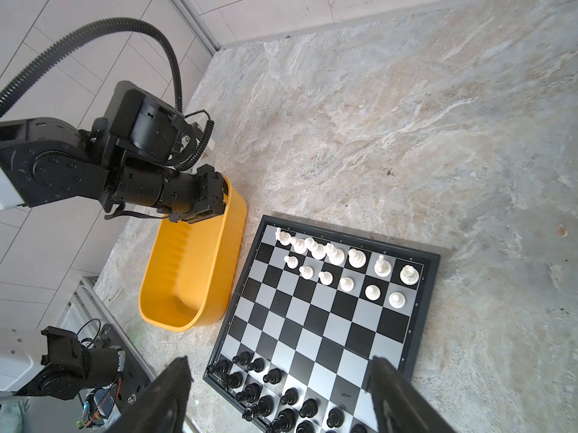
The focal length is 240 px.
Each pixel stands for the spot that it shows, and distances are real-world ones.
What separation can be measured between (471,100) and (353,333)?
0.32 meters

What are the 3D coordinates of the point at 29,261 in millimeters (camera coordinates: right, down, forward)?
(-622, 100, 546)

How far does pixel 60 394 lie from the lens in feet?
1.14

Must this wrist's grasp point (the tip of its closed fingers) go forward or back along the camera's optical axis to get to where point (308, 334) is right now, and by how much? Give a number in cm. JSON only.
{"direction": "forward", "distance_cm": 20.8}

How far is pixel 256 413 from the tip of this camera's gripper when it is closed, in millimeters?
240

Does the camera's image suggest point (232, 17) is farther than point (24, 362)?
Yes

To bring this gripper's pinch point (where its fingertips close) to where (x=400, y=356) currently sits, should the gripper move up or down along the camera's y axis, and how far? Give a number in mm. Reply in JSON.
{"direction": "down", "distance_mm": 81}

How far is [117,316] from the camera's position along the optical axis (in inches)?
20.34

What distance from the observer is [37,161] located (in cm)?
21.0

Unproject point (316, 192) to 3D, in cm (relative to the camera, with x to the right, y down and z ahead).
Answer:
(4.3, -3.4, 39.7)

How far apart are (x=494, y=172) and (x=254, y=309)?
34.0 centimetres

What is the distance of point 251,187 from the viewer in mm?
470

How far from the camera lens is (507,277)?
25.5 centimetres

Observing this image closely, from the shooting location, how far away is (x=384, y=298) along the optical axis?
10.87 inches

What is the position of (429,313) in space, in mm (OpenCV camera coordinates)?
(155, 102, 270)

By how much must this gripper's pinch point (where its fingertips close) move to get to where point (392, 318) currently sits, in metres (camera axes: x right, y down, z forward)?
(0.119, 0.049, 0.175)

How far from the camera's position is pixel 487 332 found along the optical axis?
0.801 feet

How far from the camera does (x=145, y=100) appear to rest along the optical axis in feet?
0.85

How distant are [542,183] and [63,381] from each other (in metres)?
0.68

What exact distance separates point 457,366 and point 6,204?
455mm

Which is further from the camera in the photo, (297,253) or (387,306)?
(297,253)

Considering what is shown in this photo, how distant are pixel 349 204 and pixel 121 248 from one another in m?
0.58

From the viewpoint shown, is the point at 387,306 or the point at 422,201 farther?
the point at 422,201

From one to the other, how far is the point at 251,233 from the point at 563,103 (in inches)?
16.52

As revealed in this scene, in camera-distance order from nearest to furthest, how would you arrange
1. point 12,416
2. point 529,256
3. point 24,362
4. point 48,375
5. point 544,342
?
1. point 544,342
2. point 529,256
3. point 24,362
4. point 48,375
5. point 12,416

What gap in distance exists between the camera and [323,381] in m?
0.27

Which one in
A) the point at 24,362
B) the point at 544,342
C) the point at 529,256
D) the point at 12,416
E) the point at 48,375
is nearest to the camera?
the point at 544,342
